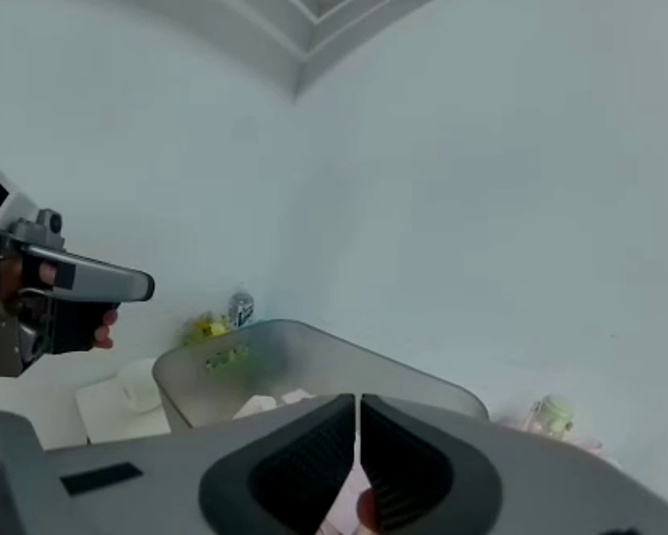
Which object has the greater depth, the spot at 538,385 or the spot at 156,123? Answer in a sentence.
Of the spot at 538,385 and the spot at 156,123, the one sitting further away is the spot at 156,123.

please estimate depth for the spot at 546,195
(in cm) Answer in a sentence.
The camera is separated from the spot at 546,195 by 41.0 cm.

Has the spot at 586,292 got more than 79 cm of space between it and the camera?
Nope.

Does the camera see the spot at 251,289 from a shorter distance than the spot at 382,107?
Nope.

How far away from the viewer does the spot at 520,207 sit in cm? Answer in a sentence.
The camera sees the spot at 520,207 at a depth of 44.3 cm.

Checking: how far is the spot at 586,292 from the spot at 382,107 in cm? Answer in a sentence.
The 3D distance between the spot at 586,292 and the spot at 382,107 comes to 69.2 cm.

